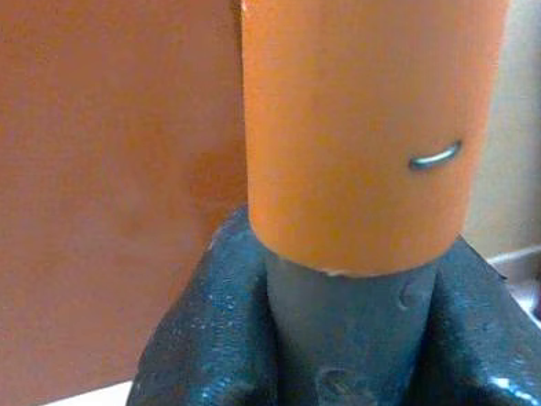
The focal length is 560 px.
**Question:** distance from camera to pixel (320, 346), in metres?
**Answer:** 0.07m

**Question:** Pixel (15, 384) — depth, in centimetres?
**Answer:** 91cm

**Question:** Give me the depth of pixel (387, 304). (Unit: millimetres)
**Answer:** 61mm

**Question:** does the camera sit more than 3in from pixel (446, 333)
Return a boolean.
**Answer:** false

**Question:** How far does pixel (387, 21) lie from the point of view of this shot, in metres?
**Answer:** 0.05m

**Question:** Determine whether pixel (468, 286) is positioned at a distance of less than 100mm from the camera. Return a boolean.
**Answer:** true

